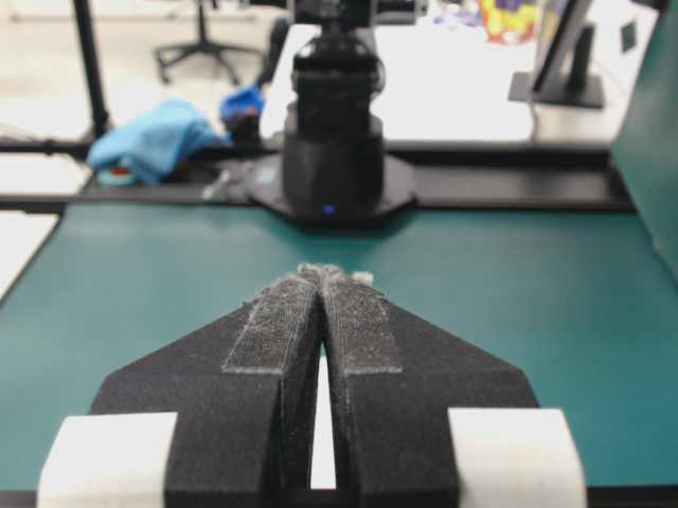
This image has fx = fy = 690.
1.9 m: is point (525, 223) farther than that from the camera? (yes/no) no
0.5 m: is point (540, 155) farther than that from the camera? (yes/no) yes
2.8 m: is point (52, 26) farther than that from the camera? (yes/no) yes
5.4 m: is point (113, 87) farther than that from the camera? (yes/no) no
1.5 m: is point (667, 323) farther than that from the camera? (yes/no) no
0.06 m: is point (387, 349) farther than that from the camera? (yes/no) yes
